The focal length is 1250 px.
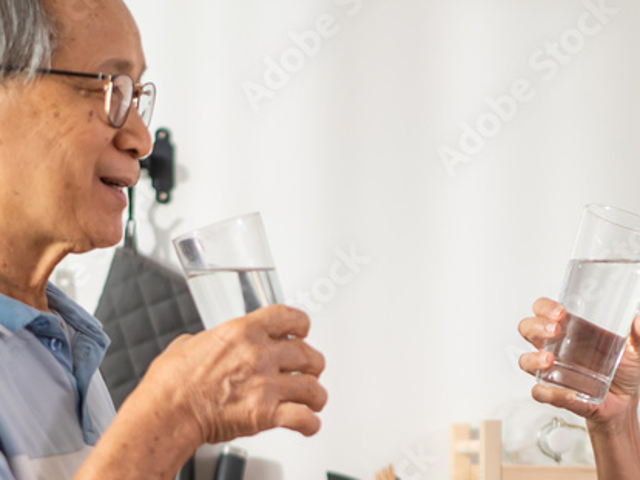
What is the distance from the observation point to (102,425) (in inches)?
42.6

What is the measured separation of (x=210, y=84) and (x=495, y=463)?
0.79 m

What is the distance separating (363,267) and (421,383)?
217 mm

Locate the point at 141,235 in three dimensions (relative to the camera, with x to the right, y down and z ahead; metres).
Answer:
(-0.29, -0.01, 2.09)

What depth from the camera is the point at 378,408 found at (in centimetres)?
207

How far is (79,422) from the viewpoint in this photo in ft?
3.41

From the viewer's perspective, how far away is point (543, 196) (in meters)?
2.11

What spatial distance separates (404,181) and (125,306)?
1.66 feet

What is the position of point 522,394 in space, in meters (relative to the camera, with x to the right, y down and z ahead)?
(0.34, 0.26, 2.06)

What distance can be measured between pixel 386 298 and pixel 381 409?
0.61ft

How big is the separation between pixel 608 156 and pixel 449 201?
0.94ft

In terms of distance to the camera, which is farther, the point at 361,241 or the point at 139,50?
the point at 361,241

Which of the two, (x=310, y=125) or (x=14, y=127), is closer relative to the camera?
(x=14, y=127)

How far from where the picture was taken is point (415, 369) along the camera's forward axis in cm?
208

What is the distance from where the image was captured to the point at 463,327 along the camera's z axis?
209cm

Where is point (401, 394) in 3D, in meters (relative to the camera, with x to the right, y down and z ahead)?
(0.14, 0.26, 2.07)

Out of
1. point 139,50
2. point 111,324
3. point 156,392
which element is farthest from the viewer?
point 111,324

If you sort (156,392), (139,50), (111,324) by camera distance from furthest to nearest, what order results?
(111,324) > (139,50) > (156,392)

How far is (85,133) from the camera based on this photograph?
3.25 ft

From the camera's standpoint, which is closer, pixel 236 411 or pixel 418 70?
pixel 236 411

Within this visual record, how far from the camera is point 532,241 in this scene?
2102mm

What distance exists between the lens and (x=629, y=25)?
2.15m

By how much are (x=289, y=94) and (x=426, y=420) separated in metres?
0.59
